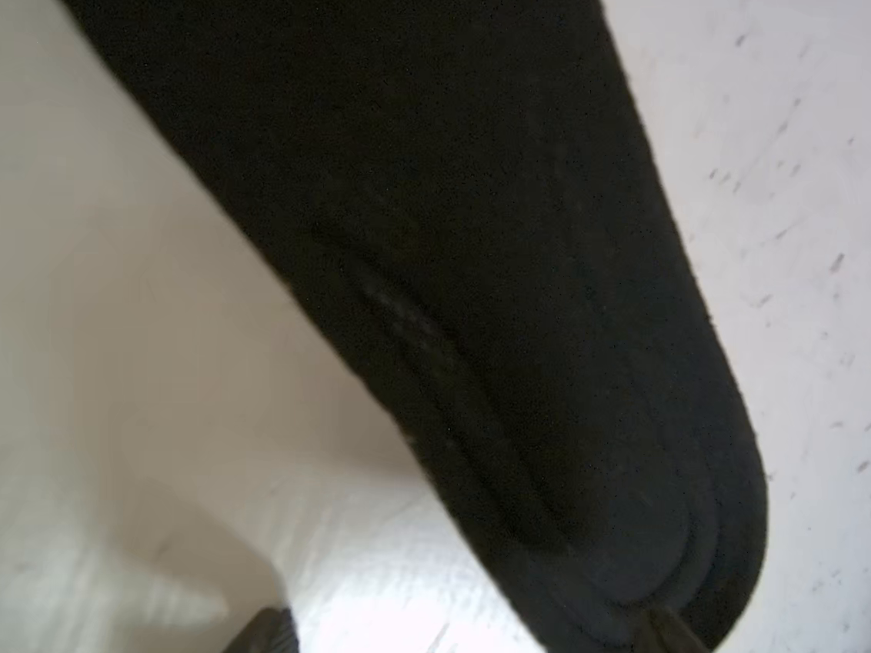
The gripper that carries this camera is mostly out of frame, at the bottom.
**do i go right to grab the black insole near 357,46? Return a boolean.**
False

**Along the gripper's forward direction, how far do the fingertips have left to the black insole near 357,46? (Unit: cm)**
Roughly 3.2 cm.

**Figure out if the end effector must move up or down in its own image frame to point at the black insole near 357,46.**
That's a move up.

